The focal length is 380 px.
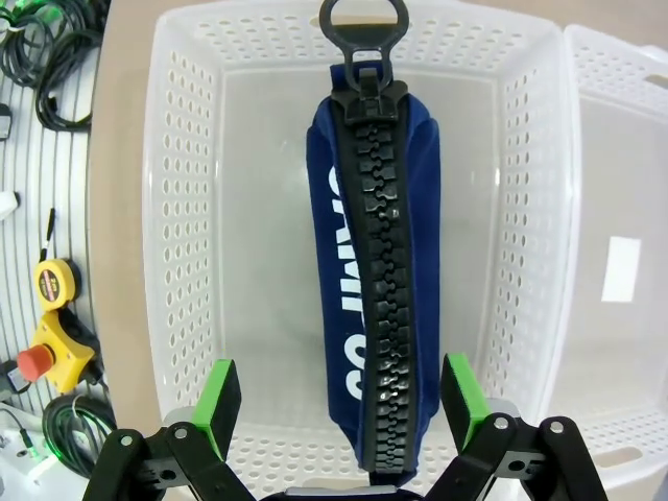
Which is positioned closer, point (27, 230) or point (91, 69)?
point (91, 69)

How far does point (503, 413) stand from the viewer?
9.7 centimetres

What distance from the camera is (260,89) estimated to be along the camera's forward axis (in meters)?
0.229

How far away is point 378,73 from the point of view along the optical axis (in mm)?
154

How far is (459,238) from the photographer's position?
24.0cm

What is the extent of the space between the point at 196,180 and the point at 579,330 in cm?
29.0

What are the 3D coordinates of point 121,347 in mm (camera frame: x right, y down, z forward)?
(-171, 72, 267)

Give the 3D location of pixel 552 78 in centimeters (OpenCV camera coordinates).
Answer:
(11.7, -9.6, 16.4)

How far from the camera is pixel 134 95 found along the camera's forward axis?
0.775 ft

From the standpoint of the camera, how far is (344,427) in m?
0.241

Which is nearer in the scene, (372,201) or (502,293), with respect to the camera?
(372,201)

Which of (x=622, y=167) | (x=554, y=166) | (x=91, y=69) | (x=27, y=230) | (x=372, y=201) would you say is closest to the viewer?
(x=372, y=201)

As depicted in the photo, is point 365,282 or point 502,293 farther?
point 502,293

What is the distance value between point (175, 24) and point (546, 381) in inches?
10.81

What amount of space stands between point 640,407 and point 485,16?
1.139 feet

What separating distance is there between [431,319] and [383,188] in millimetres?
102

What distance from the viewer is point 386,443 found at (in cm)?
16.6

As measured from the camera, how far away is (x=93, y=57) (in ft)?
1.188

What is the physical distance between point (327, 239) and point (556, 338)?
139 mm

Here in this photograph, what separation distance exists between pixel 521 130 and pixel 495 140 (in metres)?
0.028

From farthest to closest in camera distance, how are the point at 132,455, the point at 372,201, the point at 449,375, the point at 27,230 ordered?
the point at 27,230, the point at 372,201, the point at 449,375, the point at 132,455

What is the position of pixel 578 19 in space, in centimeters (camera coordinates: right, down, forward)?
(19.0, -18.6, 20.9)

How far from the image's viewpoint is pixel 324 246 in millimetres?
222
